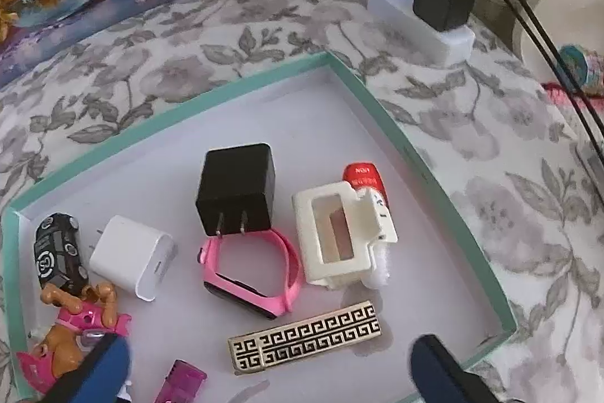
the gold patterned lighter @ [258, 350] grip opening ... 1.9 cm
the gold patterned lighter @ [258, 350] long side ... 7.9 cm
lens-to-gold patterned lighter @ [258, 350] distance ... 17.2 cm
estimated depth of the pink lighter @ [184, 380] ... 17.6 cm
